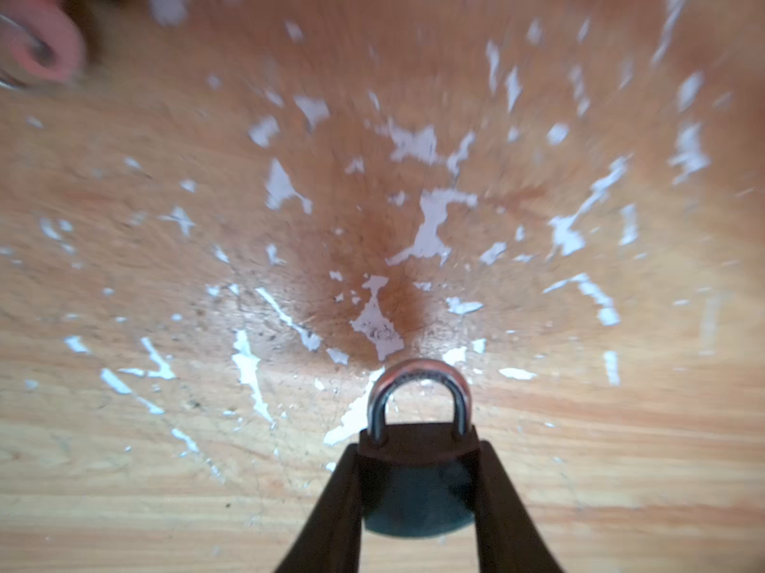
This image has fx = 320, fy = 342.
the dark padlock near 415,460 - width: 3 cm
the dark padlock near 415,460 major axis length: 4 cm
